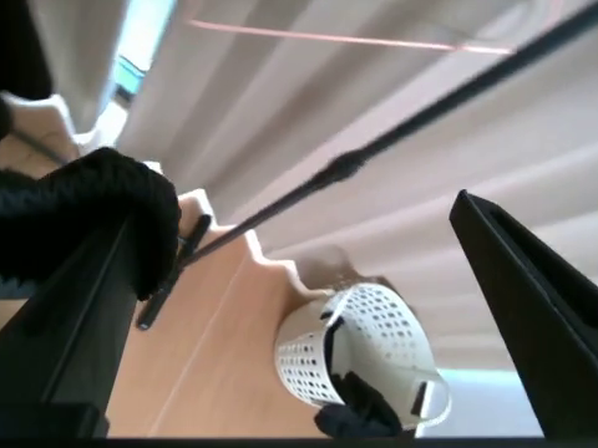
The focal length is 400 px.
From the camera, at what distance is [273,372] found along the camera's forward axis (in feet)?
4.270

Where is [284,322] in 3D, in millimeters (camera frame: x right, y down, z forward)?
(-49, 329, 1343)

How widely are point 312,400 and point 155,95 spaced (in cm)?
93.3

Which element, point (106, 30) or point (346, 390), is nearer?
point (106, 30)

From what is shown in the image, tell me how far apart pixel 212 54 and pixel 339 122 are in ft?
0.940

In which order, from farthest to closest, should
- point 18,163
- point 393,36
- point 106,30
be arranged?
point 18,163
point 106,30
point 393,36

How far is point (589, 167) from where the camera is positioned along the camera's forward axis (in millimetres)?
630

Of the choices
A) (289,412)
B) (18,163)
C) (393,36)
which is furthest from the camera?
(289,412)

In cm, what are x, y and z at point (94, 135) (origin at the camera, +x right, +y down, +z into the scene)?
(-61.2, -26.6, 117.2)

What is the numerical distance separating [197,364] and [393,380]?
610 millimetres

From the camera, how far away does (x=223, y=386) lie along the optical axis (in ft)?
3.945

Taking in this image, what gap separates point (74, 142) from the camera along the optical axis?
1.141m

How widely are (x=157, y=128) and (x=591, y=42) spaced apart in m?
0.902

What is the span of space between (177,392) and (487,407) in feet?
3.153

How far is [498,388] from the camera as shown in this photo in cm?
131.0

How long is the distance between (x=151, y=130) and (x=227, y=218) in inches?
13.82

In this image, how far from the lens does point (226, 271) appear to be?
4.271 ft

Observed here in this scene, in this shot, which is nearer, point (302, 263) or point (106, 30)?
point (106, 30)

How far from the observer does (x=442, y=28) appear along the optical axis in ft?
1.817

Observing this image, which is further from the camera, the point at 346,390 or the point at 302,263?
the point at 302,263

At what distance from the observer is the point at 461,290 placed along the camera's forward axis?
109.4 cm

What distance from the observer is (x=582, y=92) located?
0.570 m

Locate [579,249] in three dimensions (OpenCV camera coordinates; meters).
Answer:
(0.526, 0.048, 0.784)
